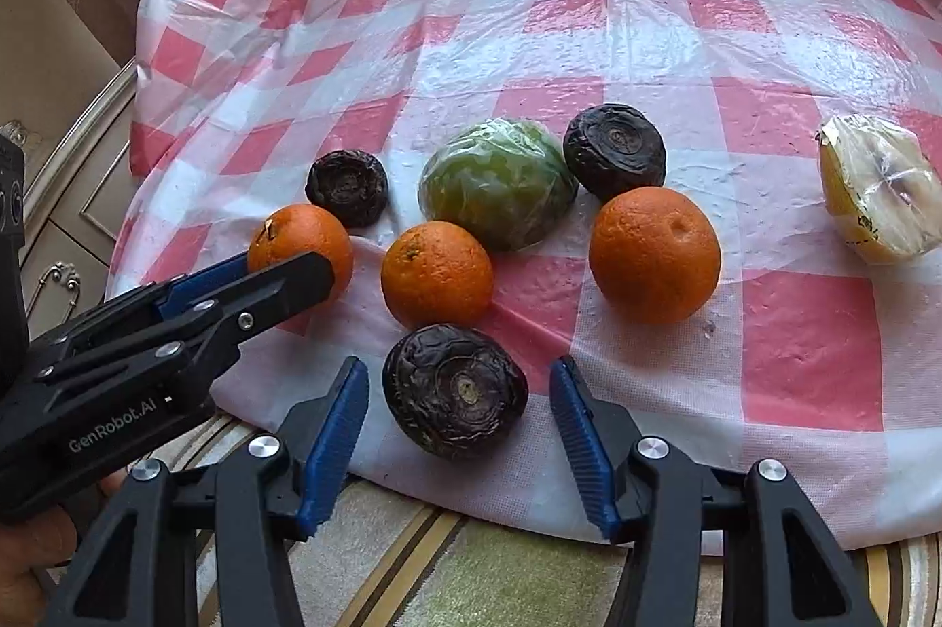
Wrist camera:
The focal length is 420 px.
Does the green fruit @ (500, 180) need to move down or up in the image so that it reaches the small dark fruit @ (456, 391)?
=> Down.
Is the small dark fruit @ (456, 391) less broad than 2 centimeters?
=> No.
